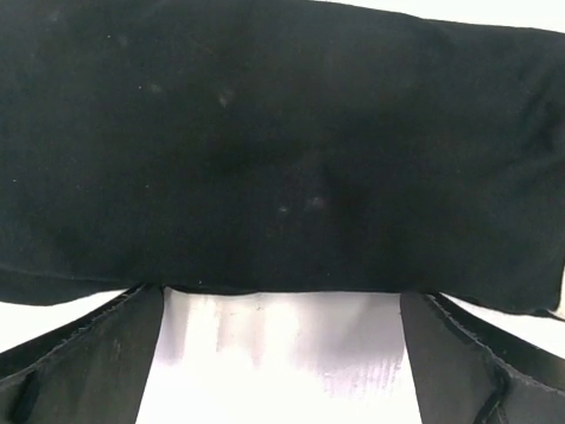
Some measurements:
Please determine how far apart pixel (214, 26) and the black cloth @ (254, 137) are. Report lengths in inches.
1.2 in
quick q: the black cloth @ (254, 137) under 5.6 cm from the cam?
No
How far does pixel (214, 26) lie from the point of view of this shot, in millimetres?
125 mm
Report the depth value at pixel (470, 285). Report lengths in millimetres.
129 mm
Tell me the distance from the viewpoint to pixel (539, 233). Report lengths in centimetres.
12.5 cm
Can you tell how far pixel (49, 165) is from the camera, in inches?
5.0 in
